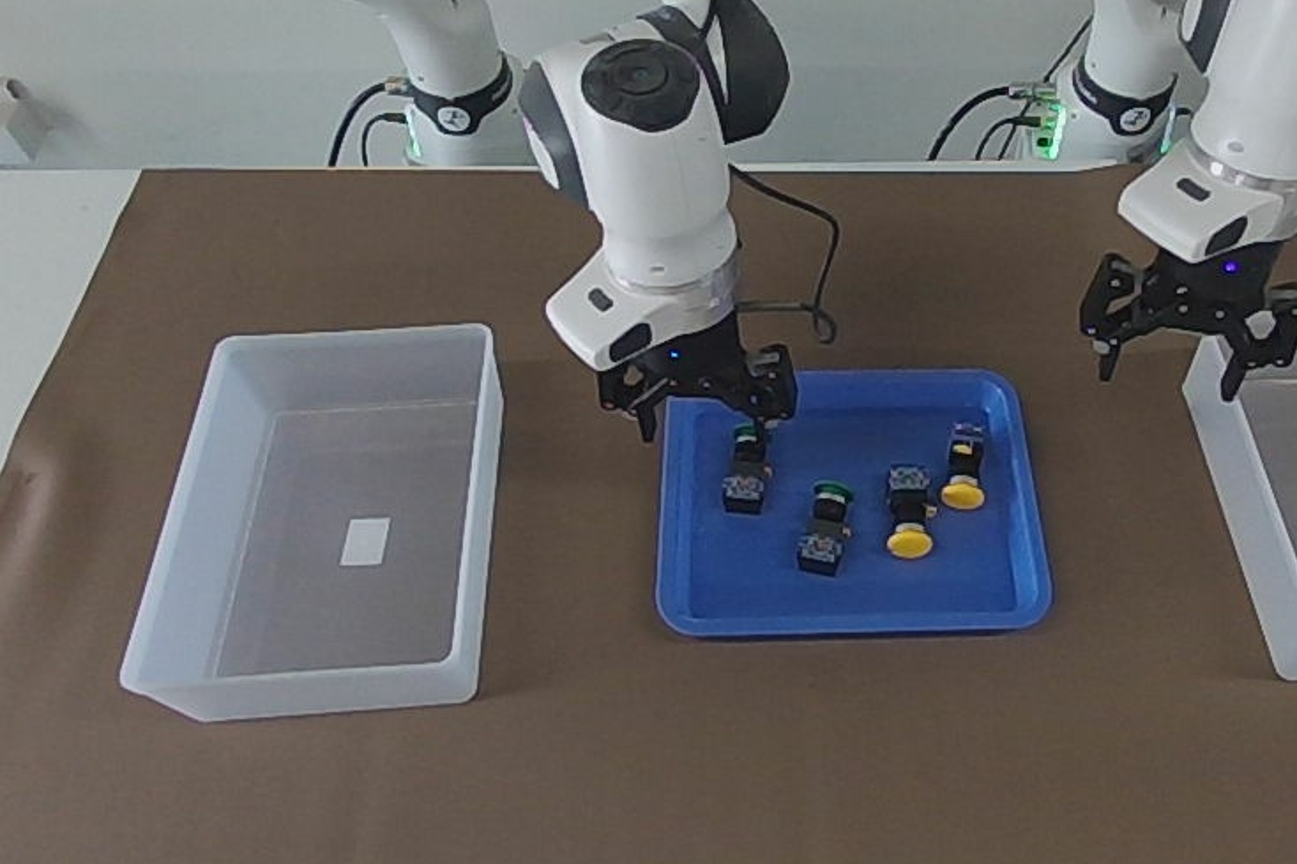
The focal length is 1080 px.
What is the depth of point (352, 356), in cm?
99.9
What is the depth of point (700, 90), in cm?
62.7
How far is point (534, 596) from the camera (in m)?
0.934
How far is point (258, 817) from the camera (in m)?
0.822
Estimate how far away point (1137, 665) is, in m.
0.907
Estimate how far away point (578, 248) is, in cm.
117.2
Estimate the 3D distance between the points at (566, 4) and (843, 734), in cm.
134.6
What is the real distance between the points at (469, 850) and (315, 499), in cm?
35.3
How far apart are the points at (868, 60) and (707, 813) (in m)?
1.420
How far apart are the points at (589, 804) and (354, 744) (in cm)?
19.6
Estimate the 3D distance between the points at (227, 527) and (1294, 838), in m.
0.918
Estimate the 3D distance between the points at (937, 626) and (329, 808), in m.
0.496
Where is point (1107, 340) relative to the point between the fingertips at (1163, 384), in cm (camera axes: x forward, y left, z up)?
-3.5, 5.3, 3.2
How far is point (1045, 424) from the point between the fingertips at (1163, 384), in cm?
22.5
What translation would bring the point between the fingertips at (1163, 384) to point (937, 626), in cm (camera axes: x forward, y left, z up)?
8.4, 16.3, -20.4
